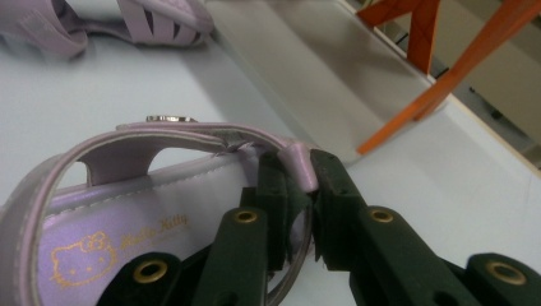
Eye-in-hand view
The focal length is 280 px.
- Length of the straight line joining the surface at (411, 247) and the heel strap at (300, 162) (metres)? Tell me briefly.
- They're about 0.049 meters apart.
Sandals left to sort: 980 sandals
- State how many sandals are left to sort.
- There are 980 sandals left to sort.
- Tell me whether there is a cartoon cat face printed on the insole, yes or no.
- Yes, there is.
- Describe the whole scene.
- A lilac sandal with a gold Hello Kitty print lies on a white surface, and black gripper fingers are closed around one of its straps. Part of a second lilac shoe is at the upper left. A pale tray or open box and some orange straps or strips are at the upper right.
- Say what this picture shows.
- A black gripper is holding a strap of a lilac Hello Kitty sandal on a white surface, with another lilac shoe nearby.
